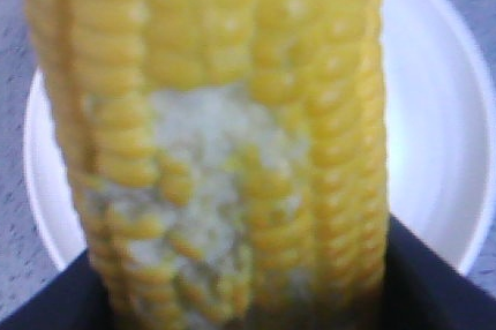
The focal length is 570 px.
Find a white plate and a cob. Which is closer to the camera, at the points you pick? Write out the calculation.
White plate: at (446, 129), depth ≈ 23.9 cm
Cob: at (217, 117), depth ≈ 7.1 cm
Comparison: 7.1 < 23.9
Closer: cob
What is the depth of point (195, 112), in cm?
7.1
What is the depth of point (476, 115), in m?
0.231
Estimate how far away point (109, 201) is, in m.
0.077
